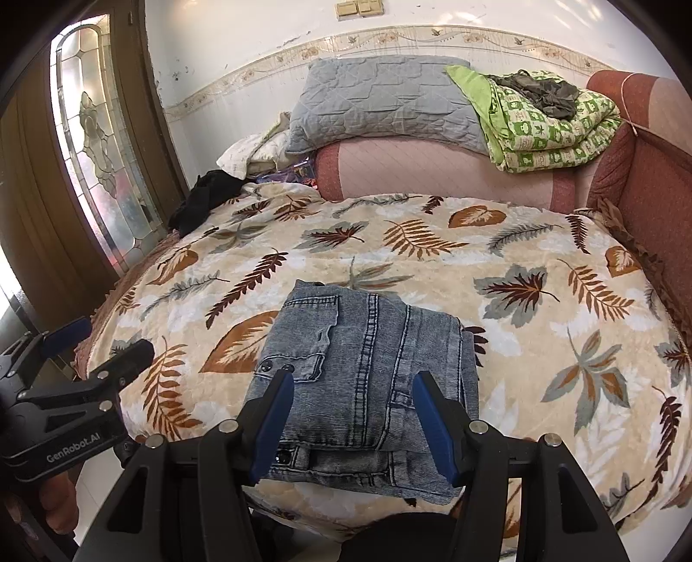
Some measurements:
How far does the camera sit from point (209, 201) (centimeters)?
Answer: 77.6cm
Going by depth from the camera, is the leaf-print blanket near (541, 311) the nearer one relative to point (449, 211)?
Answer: yes
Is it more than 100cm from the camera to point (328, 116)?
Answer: no
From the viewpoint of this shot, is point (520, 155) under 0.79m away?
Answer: yes
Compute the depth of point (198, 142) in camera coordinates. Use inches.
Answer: 39.5in
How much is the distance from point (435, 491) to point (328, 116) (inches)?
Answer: 32.4in
